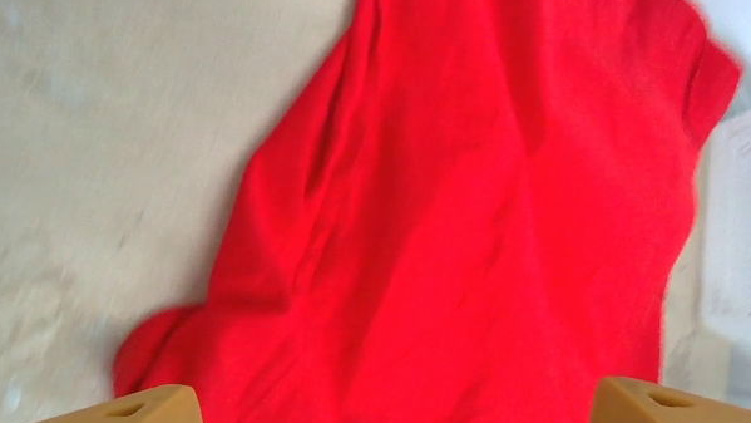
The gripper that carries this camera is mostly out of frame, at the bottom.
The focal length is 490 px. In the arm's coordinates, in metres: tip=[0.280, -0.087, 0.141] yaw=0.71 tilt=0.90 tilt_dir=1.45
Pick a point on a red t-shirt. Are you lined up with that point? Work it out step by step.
Red t-shirt: at (493, 241)
Spot straight below the gripper: (171, 338)
Gap right in the picture ≈ 0.167 m
Gap up in the picture ≈ 0.042 m
Picture right, in the arm's axes = (cos(yaw), sin(yaw)) = (cos(0.71), sin(0.71)) = (0.758, 0.652)
Picture up, in the arm's axes = (-sin(yaw), cos(yaw)) = (-0.652, 0.758)
Move = gap right · picture right + gap up · picture up = 0.167 · (0.758, 0.652) + 0.042 · (-0.652, 0.758) = (0.099, 0.141) m
Goal = tip + move = (0.280, -0.087) + (0.099, 0.141) = (0.379, 0.054) m
Distance to move = √(0.099² + 0.141²) = 0.172 m
Lined up (within 0.02 m)? 0.172 ≥ 0.02, so no
